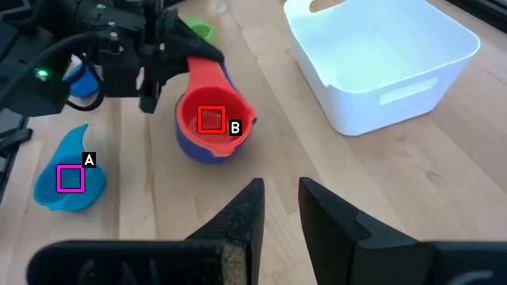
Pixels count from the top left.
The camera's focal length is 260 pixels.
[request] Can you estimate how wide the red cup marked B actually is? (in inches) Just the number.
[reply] 3.1
